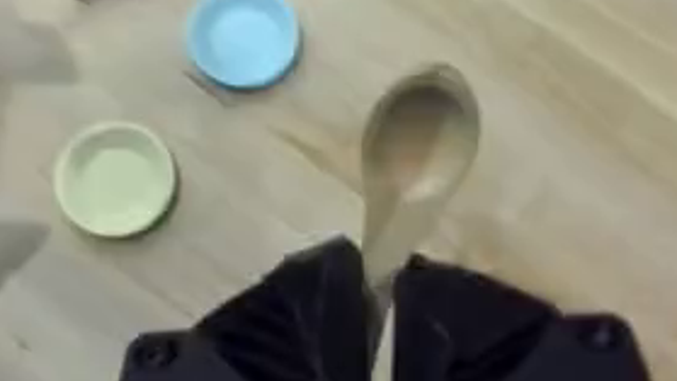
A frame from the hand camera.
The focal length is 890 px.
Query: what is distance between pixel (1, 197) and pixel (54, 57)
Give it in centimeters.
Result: 10.6 cm
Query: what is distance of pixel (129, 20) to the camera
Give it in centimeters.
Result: 64.4 cm
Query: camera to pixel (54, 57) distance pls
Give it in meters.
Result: 0.636 m
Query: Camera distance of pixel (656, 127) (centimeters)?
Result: 63.3 cm
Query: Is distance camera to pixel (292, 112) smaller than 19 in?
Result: no
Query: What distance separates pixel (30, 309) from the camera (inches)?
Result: 23.4 in
